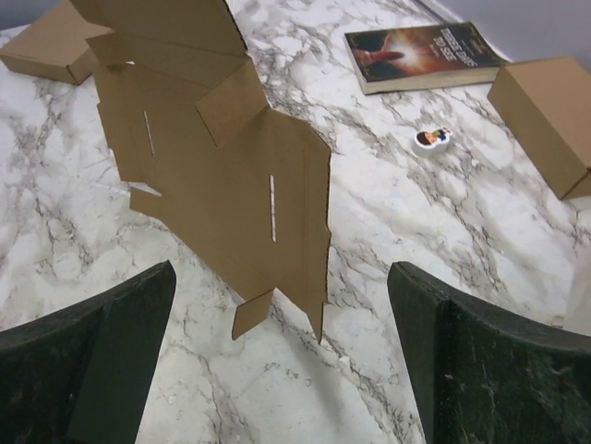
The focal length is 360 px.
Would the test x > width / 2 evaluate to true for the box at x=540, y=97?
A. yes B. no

A.

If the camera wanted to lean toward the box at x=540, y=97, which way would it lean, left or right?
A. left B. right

B.

